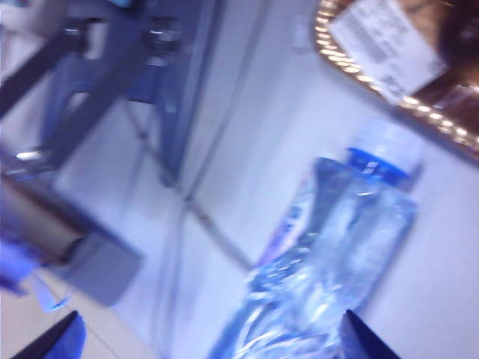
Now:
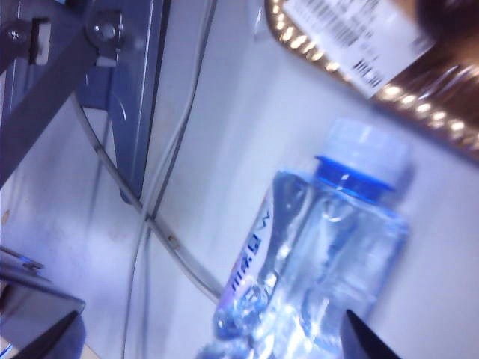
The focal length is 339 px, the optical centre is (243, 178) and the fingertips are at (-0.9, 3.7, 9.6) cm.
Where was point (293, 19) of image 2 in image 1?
[335, 38]
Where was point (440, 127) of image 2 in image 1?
[447, 132]
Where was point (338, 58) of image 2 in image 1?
[370, 72]
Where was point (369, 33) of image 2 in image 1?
[397, 55]
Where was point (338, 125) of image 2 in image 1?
[367, 123]
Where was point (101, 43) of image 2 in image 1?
[155, 45]
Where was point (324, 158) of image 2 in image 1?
[355, 149]
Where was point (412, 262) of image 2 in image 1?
[416, 243]
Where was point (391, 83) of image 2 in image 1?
[411, 95]
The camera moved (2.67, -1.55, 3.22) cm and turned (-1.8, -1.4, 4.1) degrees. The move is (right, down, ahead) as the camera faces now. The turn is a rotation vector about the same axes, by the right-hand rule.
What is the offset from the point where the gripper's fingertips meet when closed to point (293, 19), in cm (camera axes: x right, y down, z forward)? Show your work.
Match in image 1: (335, 38)
Lens distortion: small
With the camera's turn undone = (335, 38) rotated by (1.8, 1.4, -4.1) degrees = (334, 18)
Shift in x = 334 - 293 = 41 px
Pixels from centre = 334 - 243 = 91 px
Depth = (focal length * move right - pixels from centre * move ahead) / shift = (339 * 2.67 - 91 * 3.22) / 41 = (905.13 - 293.02) / 41 = 612.11 / 41 = 14.9 cm
Right of the camera = (x - centre x) * depth / focal length = (293 - 243) * 14.9 / 339 = 2.2 cm
Down from the camera = (y - centre y) * depth / focal length = (19 - 178) * 14.9 / 339 = -7.0 cm
From the fingertips = (right, down, depth) - fingertips = (2.2, -7.0, 14.9) - (-0.9, 3.7, 9.6) = (3.1, -10.7, 5.3) cm
Between the fingers? no
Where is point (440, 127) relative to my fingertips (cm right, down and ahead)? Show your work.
Match in image 1: (447, 132)
Lens distortion: small
With the camera's turn undone = (447, 132) rotated by (1.8, 1.4, -4.1) degrees = (455, 105)
Shift in y = 105 - 127 = -22 px
Pixels from centre = 105 - 178 = -73 px
Depth = (focal length * move down - pixels from centre * move ahead) / shift = (339 * (-1.55) - (-73) * 3.22) / (-22) = (-525.45 - (-235.06)) / (-22) = -290.39 / (-22) = 13.2 cm
Right of the camera = (x - centre x) * depth / focal length = (440 - 243) * 13.2 / 339 = 7.7 cm
Down from the camera = (y - centre y) * depth / focal length = (127 - 178) * 13.2 / 339 = -2.0 cm
From the fingertips = (right, down, depth) - fingertips = (7.7, -2.0, 13.2) - (-0.9, 3.7, 9.6) = (8.6, -5.7, 3.6) cm
Between the fingers? no
